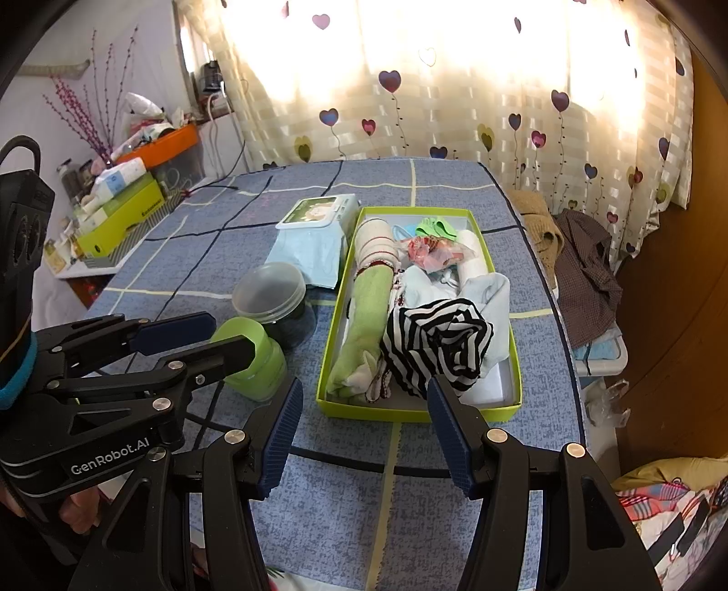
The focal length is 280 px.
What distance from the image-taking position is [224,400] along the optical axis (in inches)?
9.18

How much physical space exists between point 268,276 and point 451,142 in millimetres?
615

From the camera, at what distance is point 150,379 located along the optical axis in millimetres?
84

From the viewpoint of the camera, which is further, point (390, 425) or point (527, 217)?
point (527, 217)

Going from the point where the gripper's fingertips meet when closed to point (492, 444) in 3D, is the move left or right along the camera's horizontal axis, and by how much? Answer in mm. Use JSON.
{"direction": "right", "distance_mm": 38}

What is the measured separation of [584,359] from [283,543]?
2.436 feet

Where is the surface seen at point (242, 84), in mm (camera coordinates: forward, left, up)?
(492, 308, 573)

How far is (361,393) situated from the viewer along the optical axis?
7.33 inches

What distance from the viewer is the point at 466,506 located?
0.153 metres

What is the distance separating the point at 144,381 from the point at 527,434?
250 mm

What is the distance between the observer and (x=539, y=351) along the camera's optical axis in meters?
0.230

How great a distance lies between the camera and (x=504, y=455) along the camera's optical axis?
0.213 feet

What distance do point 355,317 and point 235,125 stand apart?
0.837 meters

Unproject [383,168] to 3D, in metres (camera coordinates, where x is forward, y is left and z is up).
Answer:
(0.564, -0.045, 0.311)

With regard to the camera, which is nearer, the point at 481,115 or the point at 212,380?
the point at 212,380

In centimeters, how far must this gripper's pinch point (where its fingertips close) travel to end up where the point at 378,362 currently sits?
6.8

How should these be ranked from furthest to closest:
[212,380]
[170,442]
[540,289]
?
[540,289], [212,380], [170,442]

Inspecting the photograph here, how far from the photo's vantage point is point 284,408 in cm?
9.4

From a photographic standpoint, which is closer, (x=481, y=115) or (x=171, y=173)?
(x=481, y=115)

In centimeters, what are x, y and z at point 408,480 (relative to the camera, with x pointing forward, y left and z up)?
(17.4, -3.3, -12.4)

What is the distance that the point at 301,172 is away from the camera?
597mm

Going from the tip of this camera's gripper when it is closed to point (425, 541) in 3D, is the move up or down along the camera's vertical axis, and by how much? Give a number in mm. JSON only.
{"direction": "down", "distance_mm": 124}

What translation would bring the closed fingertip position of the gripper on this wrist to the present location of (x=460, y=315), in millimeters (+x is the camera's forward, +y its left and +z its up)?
(56, -66, 32)

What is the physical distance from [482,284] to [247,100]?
28.87 inches

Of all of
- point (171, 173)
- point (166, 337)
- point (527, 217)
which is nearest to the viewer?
point (166, 337)

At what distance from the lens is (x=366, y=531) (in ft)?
0.493

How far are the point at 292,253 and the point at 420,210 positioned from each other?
19.2 cm
